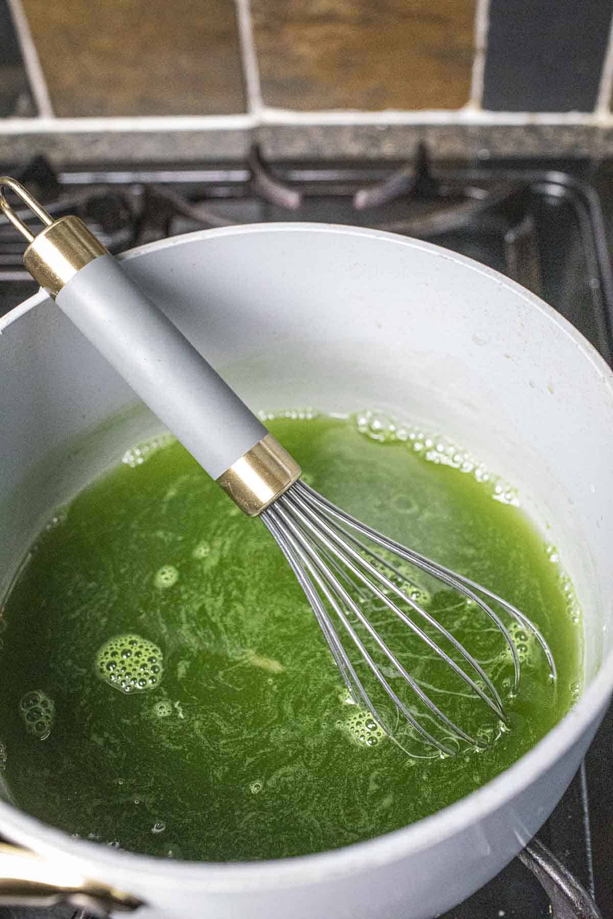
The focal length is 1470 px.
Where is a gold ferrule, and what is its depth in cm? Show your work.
Location: (260, 476)
Opposite edges: (233, 500), (287, 451)
Size in pixels = √((287 − 233)² + (500 − 451)²) = 73 px
True size ≈ 2.6 cm
Depth = focal length × true size ÷ size in pixels = 1470 × 2.6 ÷ 73 = 52.4 cm
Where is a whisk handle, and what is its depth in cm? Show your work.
Location: (161, 365)
Opposite edges: (76, 273), (242, 455)
Size in pixels = √((242 − 76)² + (455 − 273)²) = 246 px
True size ≈ 9.0 cm
Depth = focal length × true size ÷ size in pixels = 1470 × 9.0 ÷ 246 = 53.8 cm
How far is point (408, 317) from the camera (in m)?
0.612
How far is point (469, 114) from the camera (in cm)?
76.0
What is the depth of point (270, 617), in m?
0.598
